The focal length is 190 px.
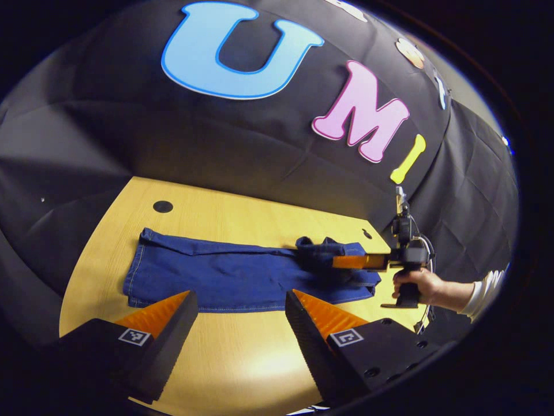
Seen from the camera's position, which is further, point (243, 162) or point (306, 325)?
point (243, 162)

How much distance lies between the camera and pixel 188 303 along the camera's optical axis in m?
0.109

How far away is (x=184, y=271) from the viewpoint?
292 millimetres

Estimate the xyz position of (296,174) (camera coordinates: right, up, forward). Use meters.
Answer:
(0.060, 0.114, 0.545)

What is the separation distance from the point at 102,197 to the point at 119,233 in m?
0.217

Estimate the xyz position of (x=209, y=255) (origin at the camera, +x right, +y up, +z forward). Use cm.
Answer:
(-13.6, -11.3, 35.1)

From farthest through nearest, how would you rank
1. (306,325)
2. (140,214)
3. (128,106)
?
(140,214) > (128,106) > (306,325)

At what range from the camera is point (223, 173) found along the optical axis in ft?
1.576

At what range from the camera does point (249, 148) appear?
432 millimetres

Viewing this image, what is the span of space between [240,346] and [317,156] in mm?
538

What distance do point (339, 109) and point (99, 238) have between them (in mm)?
639

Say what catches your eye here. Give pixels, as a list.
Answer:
- wooden table (232, 357)

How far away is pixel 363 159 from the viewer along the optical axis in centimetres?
55.2

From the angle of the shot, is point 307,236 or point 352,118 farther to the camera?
point 307,236

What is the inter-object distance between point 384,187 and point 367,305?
0.546 meters

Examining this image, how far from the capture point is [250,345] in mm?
227

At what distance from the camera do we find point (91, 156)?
26.6 centimetres

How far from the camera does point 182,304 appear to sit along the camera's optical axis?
0.342ft
